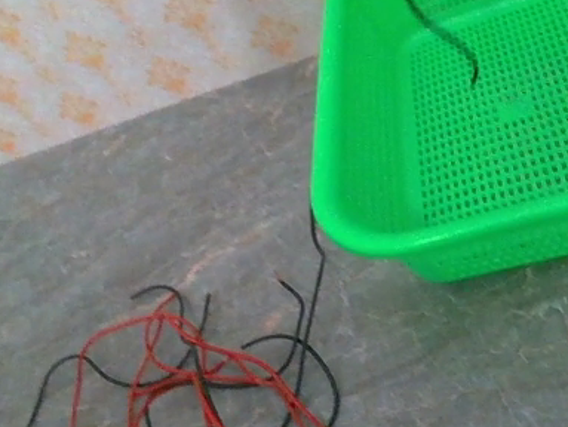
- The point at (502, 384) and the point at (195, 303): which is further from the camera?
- The more distant is the point at (195, 303).
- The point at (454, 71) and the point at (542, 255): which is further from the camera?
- The more distant is the point at (454, 71).
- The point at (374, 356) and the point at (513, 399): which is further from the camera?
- The more distant is the point at (374, 356).
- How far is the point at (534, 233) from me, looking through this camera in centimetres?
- I'd estimate 31.9 centimetres.
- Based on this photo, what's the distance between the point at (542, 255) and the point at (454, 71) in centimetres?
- Around 23.5 centimetres.
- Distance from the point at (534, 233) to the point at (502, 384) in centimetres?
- It comes to 9.4 centimetres.
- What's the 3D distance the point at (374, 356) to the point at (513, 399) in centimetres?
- Straight line: 9.9 centimetres.
